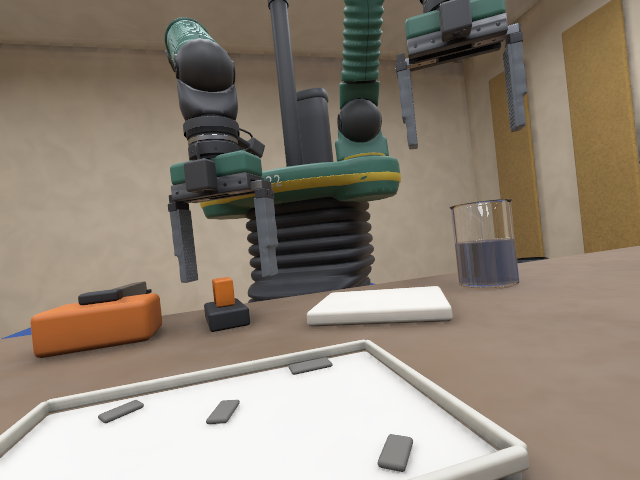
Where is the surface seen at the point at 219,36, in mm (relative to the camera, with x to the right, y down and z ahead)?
(-1326, -2686, 4404)

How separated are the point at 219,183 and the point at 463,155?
6.111 metres

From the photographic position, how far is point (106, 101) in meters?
4.378

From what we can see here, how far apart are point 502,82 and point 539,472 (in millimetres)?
6006

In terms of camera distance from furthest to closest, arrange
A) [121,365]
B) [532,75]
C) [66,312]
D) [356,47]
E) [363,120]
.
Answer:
[532,75]
[363,120]
[356,47]
[66,312]
[121,365]

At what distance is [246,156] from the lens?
1.316 feet

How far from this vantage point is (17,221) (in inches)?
161.15

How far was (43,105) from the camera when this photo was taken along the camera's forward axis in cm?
419.6

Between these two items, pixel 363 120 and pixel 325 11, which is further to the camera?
pixel 325 11

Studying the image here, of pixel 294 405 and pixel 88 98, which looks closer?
pixel 294 405

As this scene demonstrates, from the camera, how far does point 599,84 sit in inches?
146.01

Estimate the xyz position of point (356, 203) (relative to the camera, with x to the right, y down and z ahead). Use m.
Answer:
(0.097, -0.097, 0.888)

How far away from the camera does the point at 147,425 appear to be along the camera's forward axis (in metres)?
0.183

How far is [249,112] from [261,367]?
5.094 metres

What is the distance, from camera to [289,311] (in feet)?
1.600

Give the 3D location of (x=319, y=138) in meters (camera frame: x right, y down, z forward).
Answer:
(-0.002, -0.321, 1.055)

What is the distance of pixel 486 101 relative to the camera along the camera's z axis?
5.382 m

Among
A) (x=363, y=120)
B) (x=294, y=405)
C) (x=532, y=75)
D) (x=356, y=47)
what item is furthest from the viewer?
(x=532, y=75)

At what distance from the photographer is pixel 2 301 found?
4033 mm

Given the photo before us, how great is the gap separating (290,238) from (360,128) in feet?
1.064

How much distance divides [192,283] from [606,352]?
4800 mm

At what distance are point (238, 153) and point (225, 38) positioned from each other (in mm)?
4954

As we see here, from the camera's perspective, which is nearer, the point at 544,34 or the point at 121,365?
the point at 121,365
